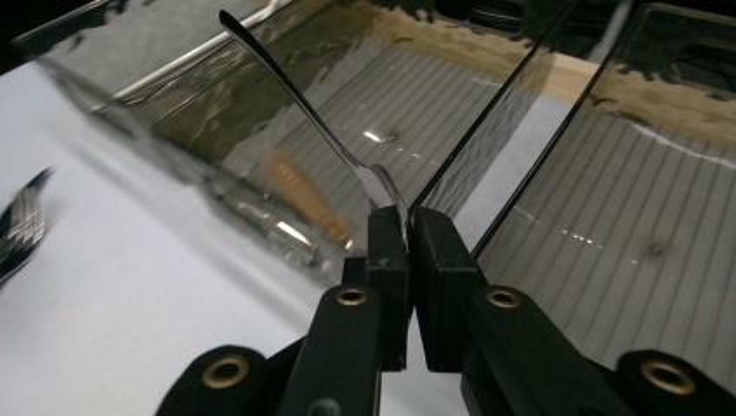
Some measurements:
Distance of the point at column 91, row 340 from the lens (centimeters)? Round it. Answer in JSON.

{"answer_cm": 22}

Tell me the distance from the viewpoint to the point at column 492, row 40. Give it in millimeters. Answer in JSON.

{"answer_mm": 322}

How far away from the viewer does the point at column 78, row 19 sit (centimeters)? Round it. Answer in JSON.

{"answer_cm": 31}

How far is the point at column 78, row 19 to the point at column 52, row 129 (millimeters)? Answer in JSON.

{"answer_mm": 103}

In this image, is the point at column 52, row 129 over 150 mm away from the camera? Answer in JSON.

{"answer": true}

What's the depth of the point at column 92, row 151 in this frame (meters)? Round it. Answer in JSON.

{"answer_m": 0.32}

